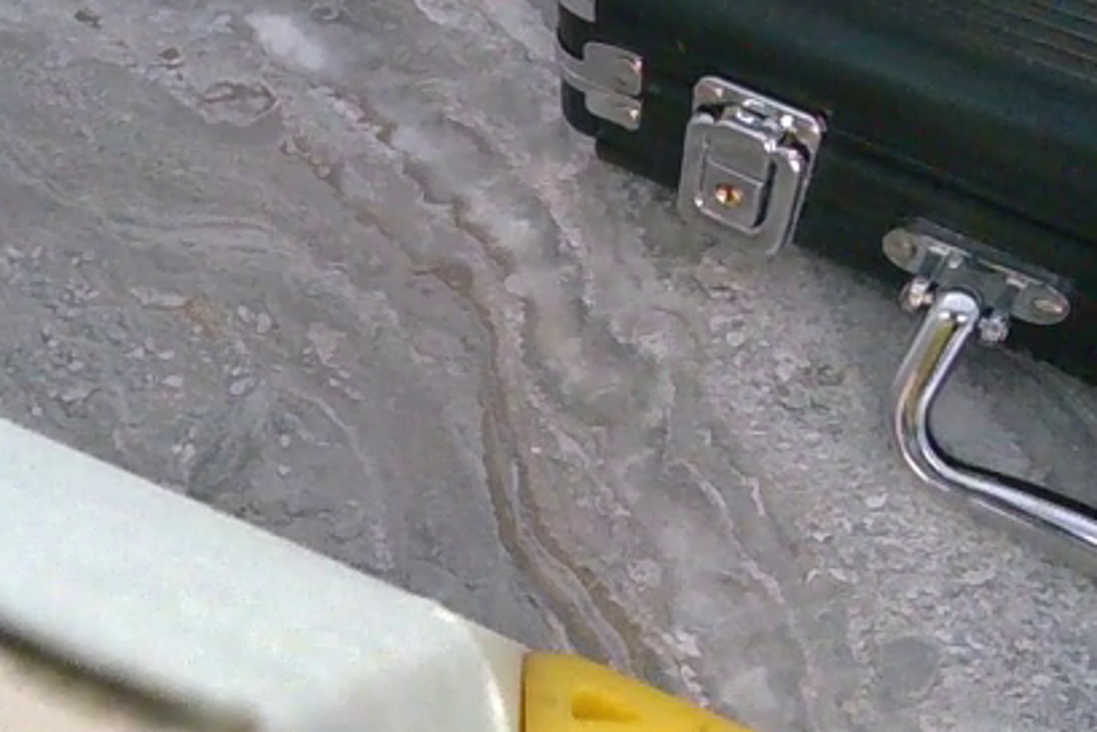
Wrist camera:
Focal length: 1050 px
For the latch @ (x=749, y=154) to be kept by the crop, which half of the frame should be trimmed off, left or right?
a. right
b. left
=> b. left
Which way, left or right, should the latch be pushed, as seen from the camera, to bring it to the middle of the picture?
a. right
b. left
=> b. left
